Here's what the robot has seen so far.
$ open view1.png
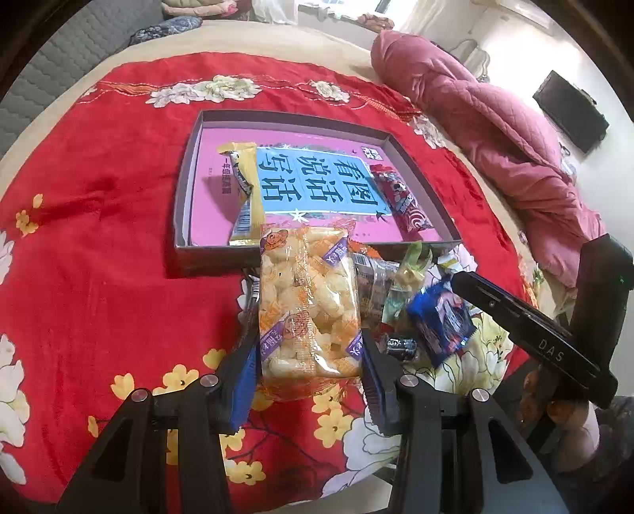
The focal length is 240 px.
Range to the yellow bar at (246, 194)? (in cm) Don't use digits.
Nineteen centimetres
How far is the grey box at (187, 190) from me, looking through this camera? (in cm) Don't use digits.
Twenty centimetres
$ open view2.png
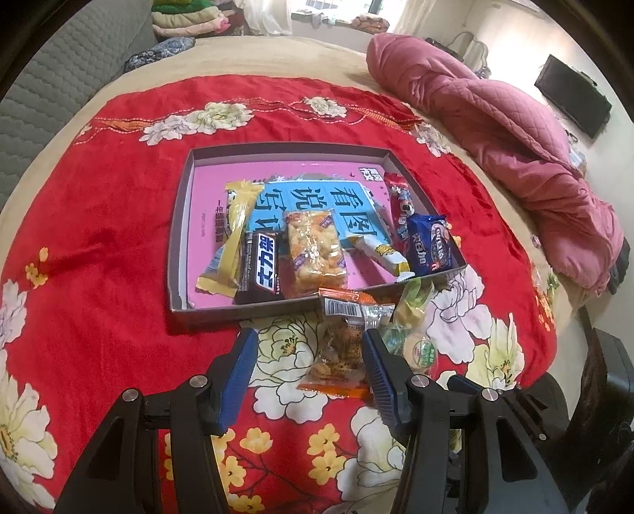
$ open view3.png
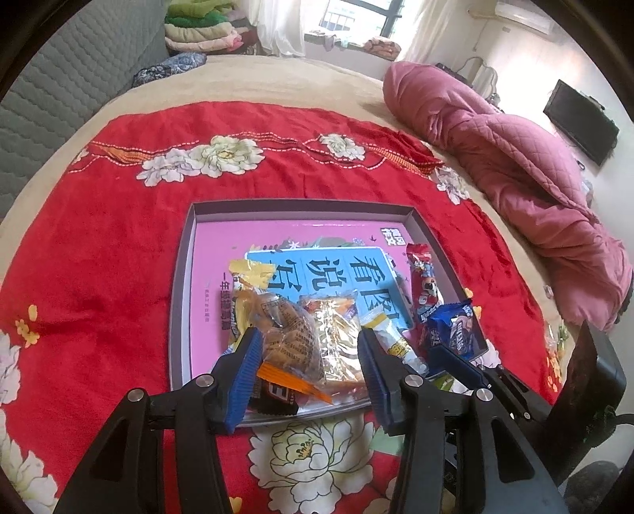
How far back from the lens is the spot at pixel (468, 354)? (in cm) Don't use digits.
Twenty-two centimetres
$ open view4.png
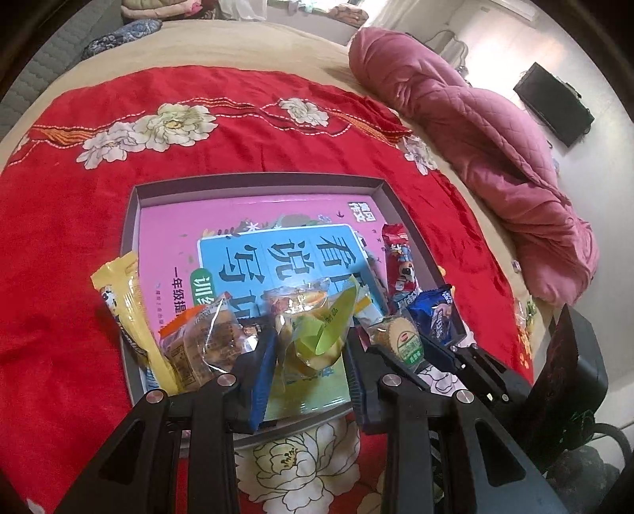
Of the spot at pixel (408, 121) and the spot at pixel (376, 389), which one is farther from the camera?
The spot at pixel (408, 121)
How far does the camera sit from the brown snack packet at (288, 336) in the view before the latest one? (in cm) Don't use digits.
Sixteen centimetres
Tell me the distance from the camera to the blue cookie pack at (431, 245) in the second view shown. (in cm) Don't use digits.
Twenty-three centimetres
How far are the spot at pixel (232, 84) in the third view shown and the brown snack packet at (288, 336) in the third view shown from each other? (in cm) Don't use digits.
Eighty-six centimetres
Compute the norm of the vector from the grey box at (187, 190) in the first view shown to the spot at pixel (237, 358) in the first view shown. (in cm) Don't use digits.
Eighteen centimetres
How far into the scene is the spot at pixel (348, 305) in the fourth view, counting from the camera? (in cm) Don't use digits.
Eleven centimetres
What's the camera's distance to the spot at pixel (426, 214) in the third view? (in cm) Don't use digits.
Thirty-seven centimetres
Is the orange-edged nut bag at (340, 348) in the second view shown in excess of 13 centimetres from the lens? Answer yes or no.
Yes
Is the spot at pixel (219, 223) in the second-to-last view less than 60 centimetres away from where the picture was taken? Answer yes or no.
Yes
